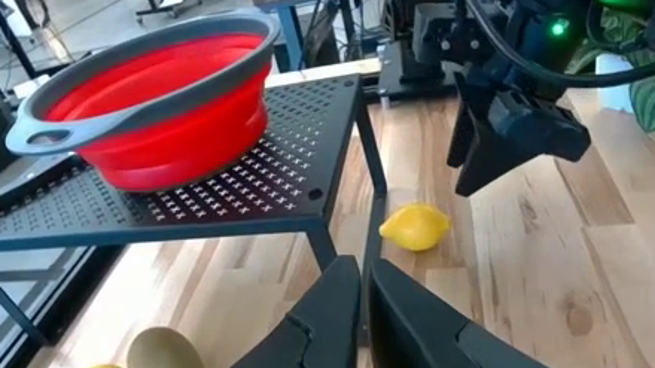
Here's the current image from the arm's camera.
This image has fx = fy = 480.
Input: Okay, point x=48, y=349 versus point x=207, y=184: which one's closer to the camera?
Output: point x=207, y=184
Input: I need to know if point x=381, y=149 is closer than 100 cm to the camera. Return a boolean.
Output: True
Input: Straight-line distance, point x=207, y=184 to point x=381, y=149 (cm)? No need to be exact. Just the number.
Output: 35
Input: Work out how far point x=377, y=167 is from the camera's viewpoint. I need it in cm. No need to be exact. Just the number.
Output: 56
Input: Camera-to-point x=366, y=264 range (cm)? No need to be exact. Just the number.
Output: 49
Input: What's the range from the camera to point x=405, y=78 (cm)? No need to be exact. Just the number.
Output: 76
